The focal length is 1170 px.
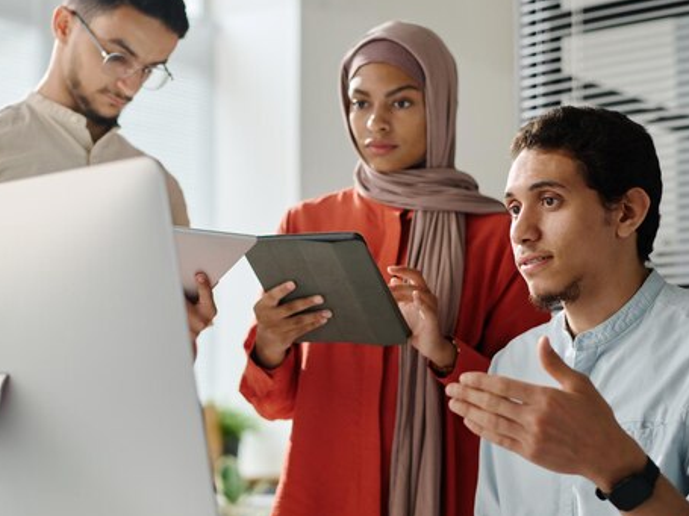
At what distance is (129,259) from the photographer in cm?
102

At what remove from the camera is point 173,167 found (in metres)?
4.97

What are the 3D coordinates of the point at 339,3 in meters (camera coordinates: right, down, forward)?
(-0.02, -0.85, 3.89)

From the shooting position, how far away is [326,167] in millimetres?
3888

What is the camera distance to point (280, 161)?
4793mm

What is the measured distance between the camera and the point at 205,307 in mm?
1651

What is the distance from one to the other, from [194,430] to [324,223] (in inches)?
43.6

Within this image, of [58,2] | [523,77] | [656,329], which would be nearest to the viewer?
[656,329]

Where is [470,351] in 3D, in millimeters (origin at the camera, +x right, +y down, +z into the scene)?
(199, 149, 1856)

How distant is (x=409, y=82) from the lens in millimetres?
2058

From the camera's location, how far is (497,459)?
1.72m

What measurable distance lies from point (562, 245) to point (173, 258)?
31.0 inches

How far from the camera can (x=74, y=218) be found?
3.44 feet

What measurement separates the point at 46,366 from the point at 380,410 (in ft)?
3.11

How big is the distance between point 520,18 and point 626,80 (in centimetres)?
39

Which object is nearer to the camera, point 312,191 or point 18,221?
point 18,221

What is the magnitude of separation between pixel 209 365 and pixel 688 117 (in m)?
2.43

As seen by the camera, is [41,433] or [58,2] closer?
[41,433]

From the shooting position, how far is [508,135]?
3523mm

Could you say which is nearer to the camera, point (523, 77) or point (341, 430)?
point (341, 430)

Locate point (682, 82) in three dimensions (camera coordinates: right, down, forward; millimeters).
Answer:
(957, -498, 3320)

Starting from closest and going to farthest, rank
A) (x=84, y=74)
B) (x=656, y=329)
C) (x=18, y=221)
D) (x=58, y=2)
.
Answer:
(x=18, y=221) → (x=656, y=329) → (x=84, y=74) → (x=58, y=2)

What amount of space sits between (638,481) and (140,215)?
593 millimetres
